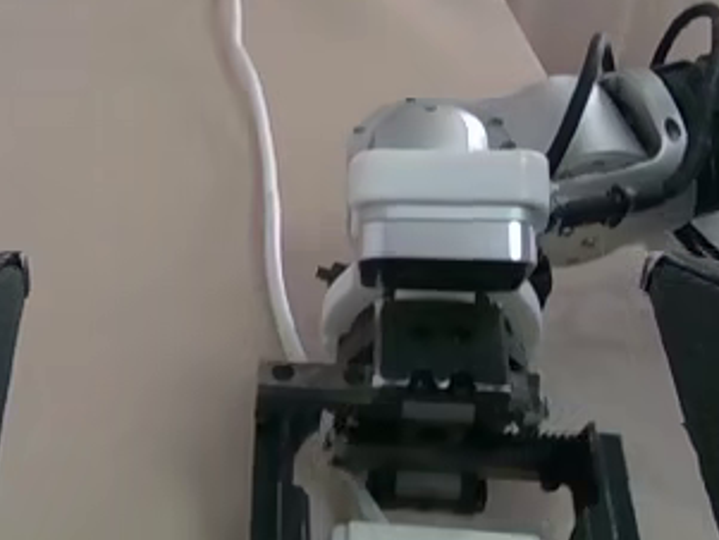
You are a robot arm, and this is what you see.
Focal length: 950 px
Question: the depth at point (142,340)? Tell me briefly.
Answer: Point (142,340) appears at a camera distance of 347 mm.

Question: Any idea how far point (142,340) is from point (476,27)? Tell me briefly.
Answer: Measured in 3D, the distance from point (142,340) to point (476,27) is 374 mm.

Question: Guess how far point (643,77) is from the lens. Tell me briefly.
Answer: The estimated depth of point (643,77) from the camera is 331 mm.

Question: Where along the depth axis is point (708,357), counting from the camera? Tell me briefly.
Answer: Point (708,357) sits 96 mm from the camera.

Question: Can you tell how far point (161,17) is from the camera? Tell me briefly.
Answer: Point (161,17) lies at roughly 612 mm from the camera.

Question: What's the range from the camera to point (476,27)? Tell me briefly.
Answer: The camera is separated from point (476,27) by 631 mm.

